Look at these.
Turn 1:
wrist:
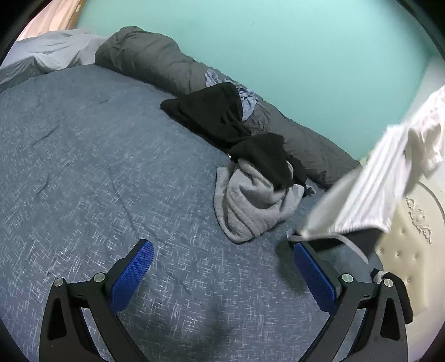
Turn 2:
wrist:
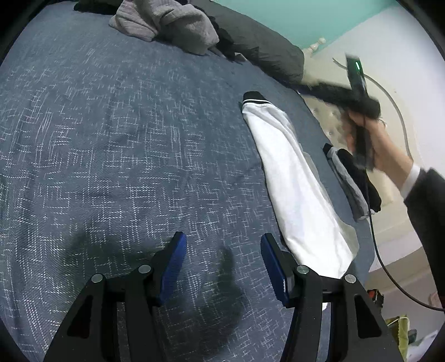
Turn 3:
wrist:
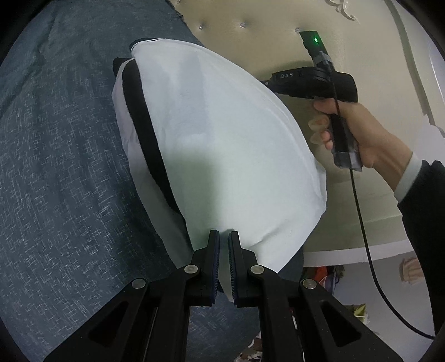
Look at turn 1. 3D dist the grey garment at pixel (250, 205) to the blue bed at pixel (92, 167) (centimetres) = 33
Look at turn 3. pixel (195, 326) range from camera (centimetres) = 24
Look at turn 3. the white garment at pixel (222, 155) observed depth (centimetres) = 17
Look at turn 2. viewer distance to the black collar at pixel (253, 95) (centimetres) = 37
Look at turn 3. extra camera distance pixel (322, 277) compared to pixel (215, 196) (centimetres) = 89
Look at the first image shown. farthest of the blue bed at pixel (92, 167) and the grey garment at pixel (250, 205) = grey garment
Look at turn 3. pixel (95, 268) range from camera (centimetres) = 19
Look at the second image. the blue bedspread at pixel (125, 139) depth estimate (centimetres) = 15
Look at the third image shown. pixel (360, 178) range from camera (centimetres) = 34
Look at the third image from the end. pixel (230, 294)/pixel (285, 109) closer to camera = pixel (230, 294)
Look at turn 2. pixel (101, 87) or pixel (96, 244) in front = pixel (96, 244)
